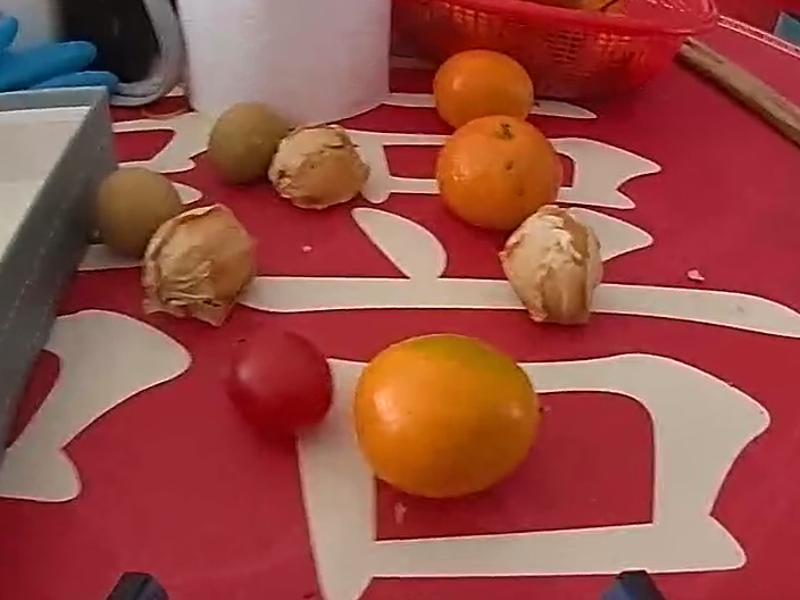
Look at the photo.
**Question:** Measuring horizontal pixel position from the image's left edge, is the round tan-brown fruit @ (138,202) farther from that edge than the orange @ (447,413)?
**Answer:** no

**Question:** Which direction, right or left, in the image should the orange @ (447,413) be carried to place it onto the round tan-brown fruit @ (138,202)?
**Answer:** left

